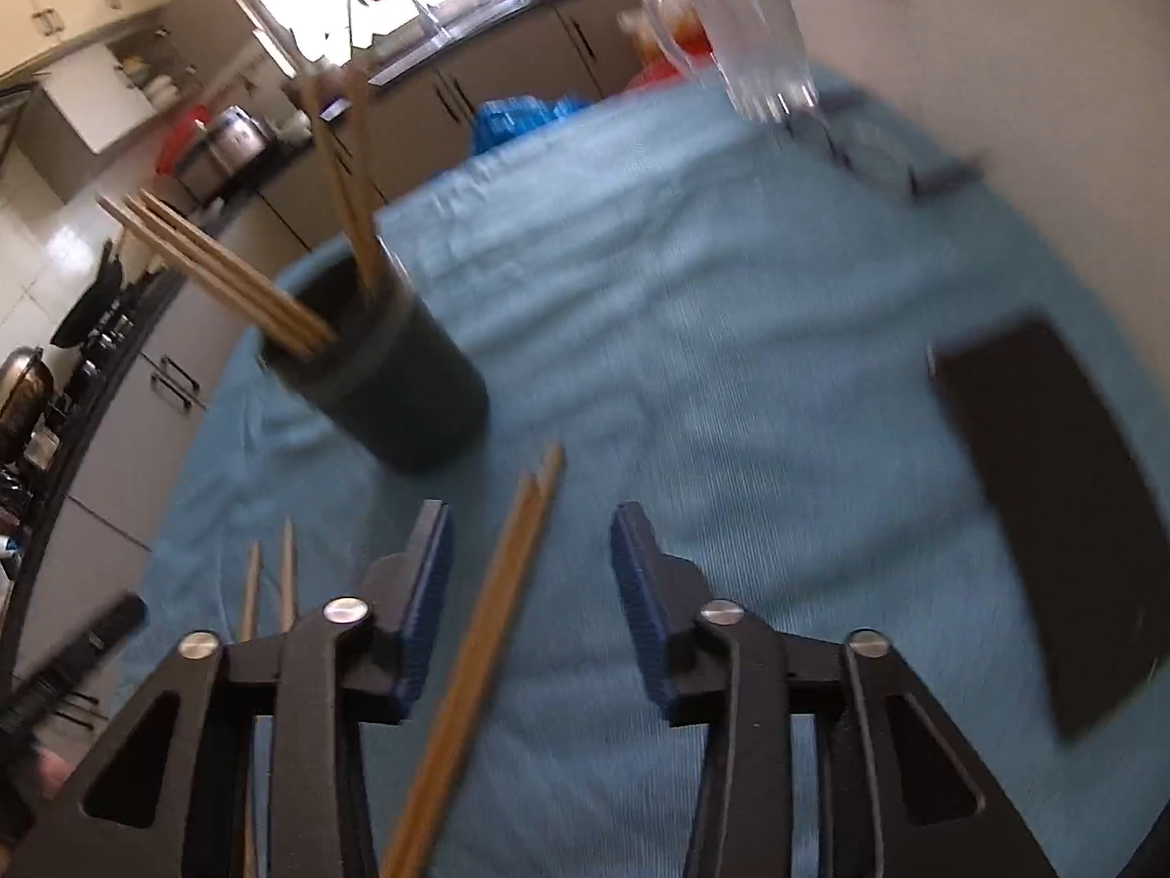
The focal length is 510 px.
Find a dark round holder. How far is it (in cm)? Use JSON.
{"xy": [393, 380], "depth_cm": 22.0}
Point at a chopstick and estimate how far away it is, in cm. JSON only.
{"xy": [498, 600], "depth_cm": 19.5}
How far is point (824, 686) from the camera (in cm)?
6.1
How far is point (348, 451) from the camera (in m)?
0.31
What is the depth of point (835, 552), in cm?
14.5
